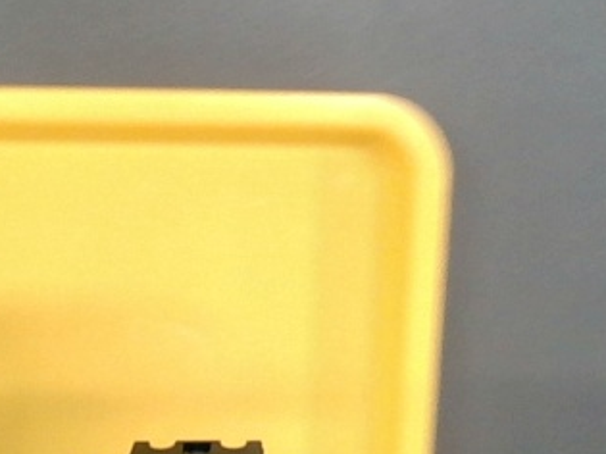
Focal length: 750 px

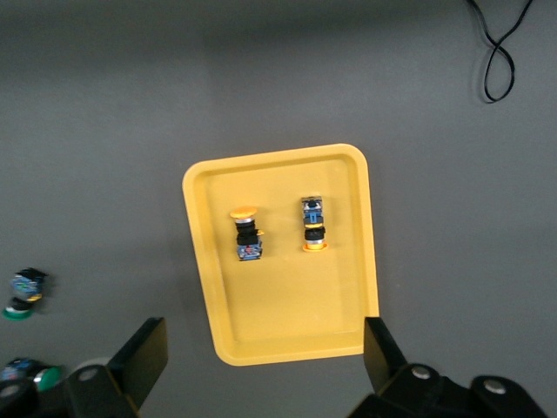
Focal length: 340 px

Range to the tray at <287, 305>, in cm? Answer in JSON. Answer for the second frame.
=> {"value_cm": 55.4}
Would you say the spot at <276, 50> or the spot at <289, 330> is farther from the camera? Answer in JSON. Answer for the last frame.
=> {"value": "spot at <289, 330>"}
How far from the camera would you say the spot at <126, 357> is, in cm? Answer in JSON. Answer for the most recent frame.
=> {"value_cm": 11.6}
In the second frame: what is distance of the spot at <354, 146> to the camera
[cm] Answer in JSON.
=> {"value_cm": 46.6}
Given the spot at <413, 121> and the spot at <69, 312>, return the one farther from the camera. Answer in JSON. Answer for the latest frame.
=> {"value": "spot at <69, 312>"}
